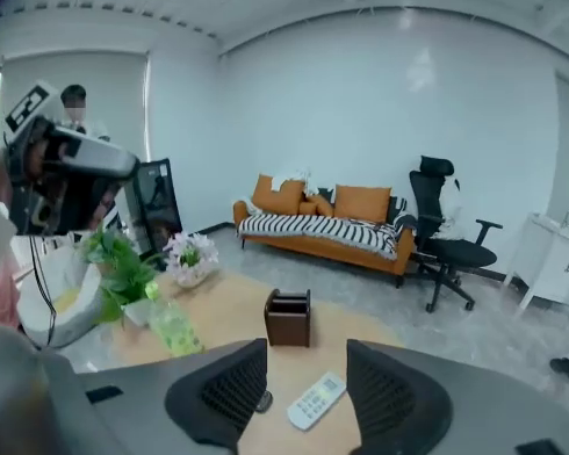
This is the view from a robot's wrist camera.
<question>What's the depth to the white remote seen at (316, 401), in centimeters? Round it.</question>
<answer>24</answer>
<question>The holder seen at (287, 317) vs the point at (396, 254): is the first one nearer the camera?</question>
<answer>yes</answer>
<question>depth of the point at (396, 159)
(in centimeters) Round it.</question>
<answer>143</answer>
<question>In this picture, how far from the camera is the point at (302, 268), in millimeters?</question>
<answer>1559</answer>
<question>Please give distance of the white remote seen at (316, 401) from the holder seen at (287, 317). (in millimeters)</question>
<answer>189</answer>
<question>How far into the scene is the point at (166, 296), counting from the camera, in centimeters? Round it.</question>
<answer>59</answer>
